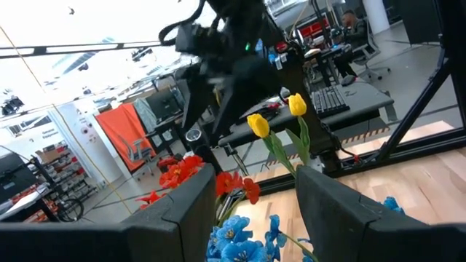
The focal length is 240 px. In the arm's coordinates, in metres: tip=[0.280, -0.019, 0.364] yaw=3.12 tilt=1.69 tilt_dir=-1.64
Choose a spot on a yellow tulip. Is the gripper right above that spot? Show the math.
Yellow tulip: pixel (258, 123)
Where the gripper would land: below the image
Error right in the image ≈ 0.016 m
Error up in the image ≈ 0.422 m
Image right, in the arm's axes = (cos(yaw), sin(yaw)) = (cos(3.12), sin(3.12)) = (-1.000, 0.022)
Image up, in the arm's axes = (-sin(yaw), cos(yaw)) = (-0.022, -1.000)
Move = error right × image right + error up × image up = 0.016 × (-1.000, 0.022) + 0.422 × (-0.022, -1.000) = (-0.025, -0.422) m
New position = tip + move = (0.280, -0.019) + (-0.025, -0.422) = (0.255, -0.441) m
Distance to move = √((-0.025)² + (-0.422)²) = 0.423 m
Lined up (within 0.02 m)? 0.423 ≥ 0.02, so no
